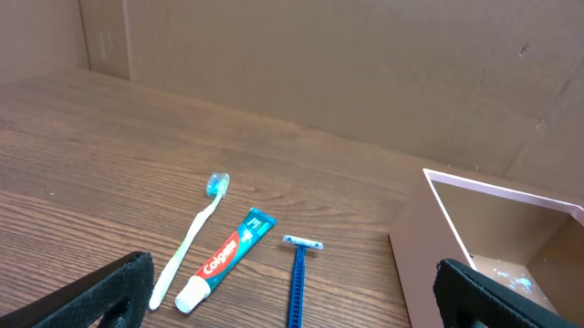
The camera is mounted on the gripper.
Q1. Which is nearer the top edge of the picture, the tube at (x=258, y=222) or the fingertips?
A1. The tube at (x=258, y=222)

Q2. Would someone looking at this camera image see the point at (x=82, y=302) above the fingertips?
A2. No

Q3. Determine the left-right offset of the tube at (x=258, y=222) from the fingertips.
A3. Left: 38 millimeters

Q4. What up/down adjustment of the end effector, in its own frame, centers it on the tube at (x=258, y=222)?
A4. Down: 135 millimeters

